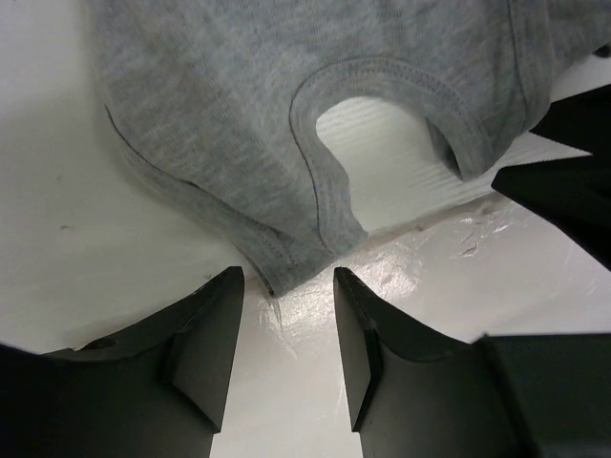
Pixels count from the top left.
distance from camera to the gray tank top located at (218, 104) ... 0.121 m
